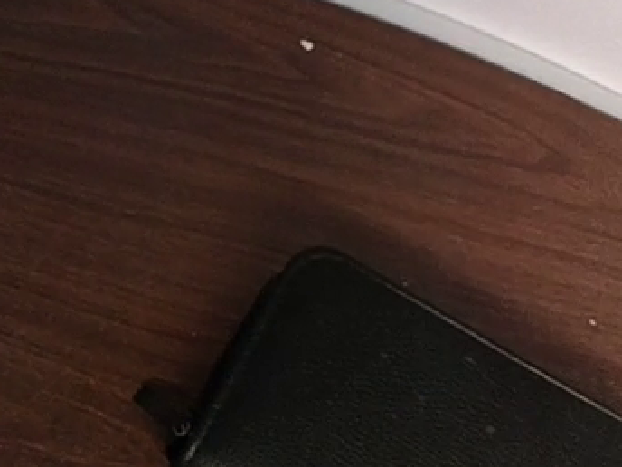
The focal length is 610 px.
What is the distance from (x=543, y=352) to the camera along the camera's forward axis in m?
0.28

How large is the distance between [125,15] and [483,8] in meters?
0.20

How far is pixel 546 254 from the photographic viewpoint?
0.30 m

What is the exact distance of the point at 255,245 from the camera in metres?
0.26

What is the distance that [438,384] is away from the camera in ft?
0.75

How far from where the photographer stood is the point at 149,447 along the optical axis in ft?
0.75

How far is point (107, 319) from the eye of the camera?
0.24 metres

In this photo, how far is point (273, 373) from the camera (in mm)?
217

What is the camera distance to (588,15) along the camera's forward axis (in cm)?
31.3

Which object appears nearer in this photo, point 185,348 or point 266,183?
point 185,348

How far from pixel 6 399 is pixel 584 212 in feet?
0.99

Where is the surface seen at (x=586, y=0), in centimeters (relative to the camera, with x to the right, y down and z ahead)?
(15.6, -13.0, 30.3)

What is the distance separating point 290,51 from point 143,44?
2.88 inches

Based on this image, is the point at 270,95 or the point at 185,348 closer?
the point at 185,348

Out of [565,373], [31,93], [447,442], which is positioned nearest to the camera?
[447,442]

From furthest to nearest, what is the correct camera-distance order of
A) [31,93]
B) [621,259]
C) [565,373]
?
[621,259]
[565,373]
[31,93]

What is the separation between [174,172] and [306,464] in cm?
13.6

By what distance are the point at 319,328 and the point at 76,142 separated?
135 mm

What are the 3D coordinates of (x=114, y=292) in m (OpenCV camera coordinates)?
(-0.081, 0.024, 0.243)

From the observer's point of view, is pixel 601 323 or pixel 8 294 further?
pixel 601 323

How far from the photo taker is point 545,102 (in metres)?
0.33

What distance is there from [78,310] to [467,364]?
6.24 inches

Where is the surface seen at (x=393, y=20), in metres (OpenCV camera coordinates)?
(0.047, -0.120, 0.328)
